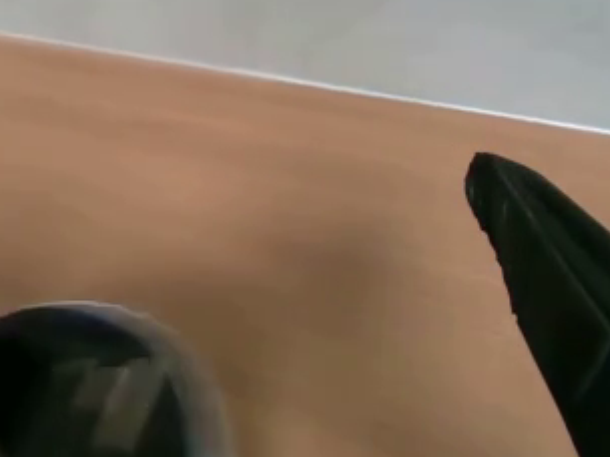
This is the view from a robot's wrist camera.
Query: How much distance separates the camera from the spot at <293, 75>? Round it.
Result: Roughly 29 inches.
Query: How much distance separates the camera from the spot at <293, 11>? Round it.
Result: Roughly 26 inches.
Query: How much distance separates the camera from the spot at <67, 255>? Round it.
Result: Roughly 23 inches.
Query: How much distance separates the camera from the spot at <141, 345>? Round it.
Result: Roughly 11 inches.
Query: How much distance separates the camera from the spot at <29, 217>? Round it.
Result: Roughly 24 inches.
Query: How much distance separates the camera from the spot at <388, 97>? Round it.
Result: Roughly 28 inches.
